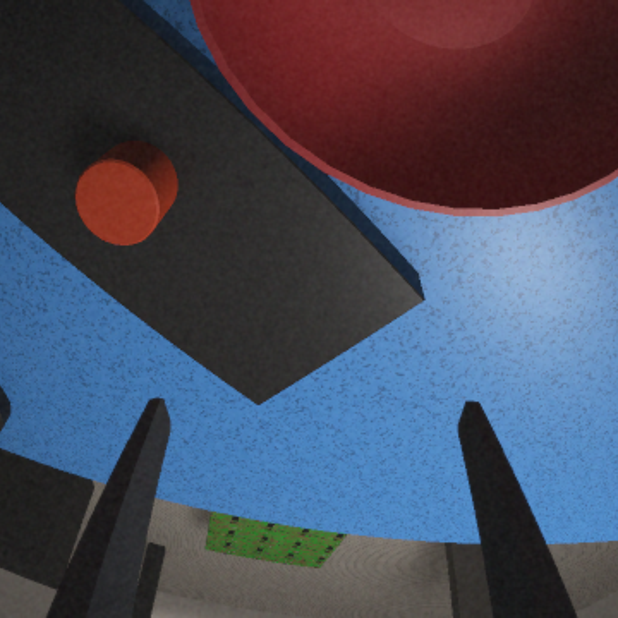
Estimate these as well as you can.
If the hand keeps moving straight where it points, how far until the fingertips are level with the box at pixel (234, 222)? Around 11.3 centimetres forward.
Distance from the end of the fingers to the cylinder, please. 11.6 centimetres.
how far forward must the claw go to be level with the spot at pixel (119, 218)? Still 8.8 centimetres.
